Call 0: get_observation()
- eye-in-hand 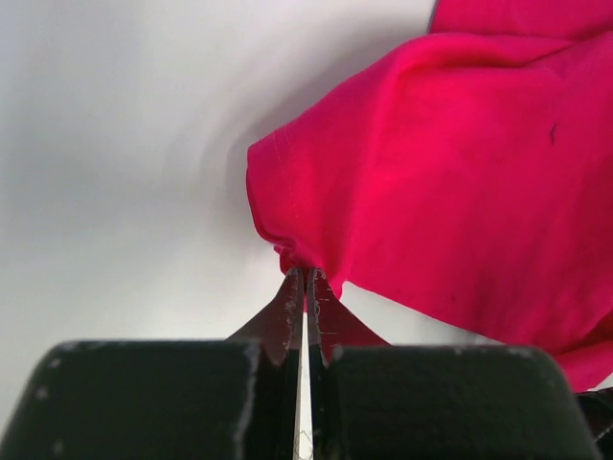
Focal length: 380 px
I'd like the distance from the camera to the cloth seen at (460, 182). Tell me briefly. That's 25.7 cm.
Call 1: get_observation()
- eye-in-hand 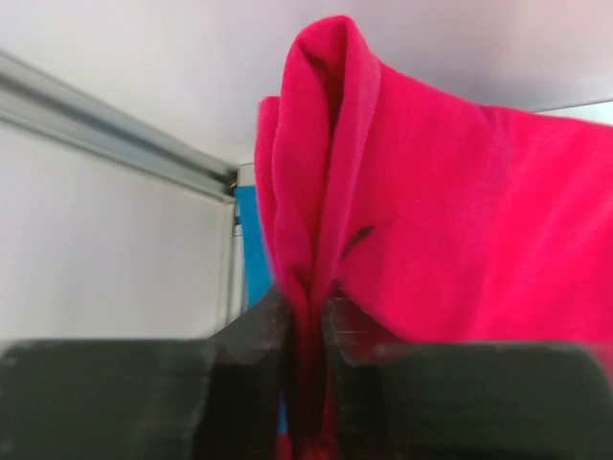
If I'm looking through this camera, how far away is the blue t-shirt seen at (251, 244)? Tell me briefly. It's about 29.3 cm away.
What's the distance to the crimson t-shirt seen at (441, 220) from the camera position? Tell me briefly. The camera is 19.4 cm from the crimson t-shirt seen at (441, 220).
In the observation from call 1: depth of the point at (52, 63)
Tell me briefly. Depth: 21.2 cm.
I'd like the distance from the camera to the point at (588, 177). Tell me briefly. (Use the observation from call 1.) Depth: 21.0 cm.
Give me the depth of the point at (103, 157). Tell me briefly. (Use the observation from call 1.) It's about 28.1 cm away.
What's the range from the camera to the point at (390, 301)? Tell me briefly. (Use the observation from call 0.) I'd estimate 26.5 cm.
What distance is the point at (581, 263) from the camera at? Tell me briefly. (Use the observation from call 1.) Close to 20.7 cm.
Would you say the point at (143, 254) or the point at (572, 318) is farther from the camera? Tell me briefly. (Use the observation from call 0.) Looks like the point at (572, 318).
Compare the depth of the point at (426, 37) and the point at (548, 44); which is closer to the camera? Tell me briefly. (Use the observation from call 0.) Closer: the point at (426, 37)
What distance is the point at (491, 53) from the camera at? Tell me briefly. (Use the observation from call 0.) I'd say 22.0 cm.
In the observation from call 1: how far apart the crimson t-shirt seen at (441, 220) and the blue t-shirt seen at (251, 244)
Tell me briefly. roughly 15.1 cm
